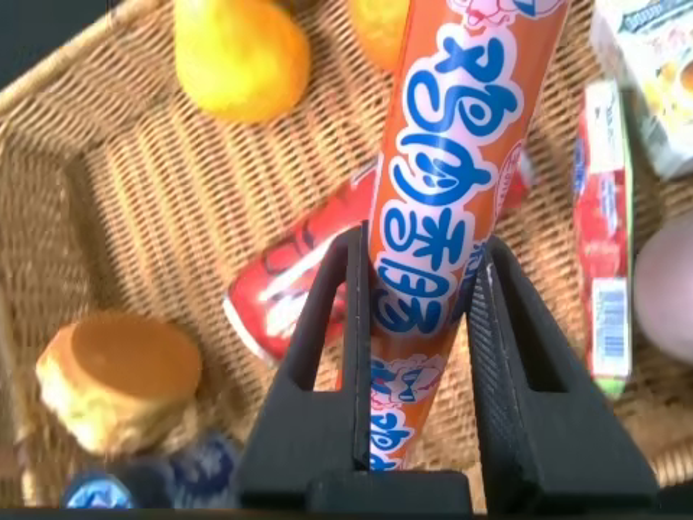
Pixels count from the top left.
point-to-point distance point column 243, row 483–point column 494, row 399 (centimeters): 5.1
point column 260, row 383 distance from viewpoint (centimeters): 28.5
closer to viewer point column 335, row 110 vs the long orange sausage seen at column 443, row 172: long orange sausage seen at column 443, row 172
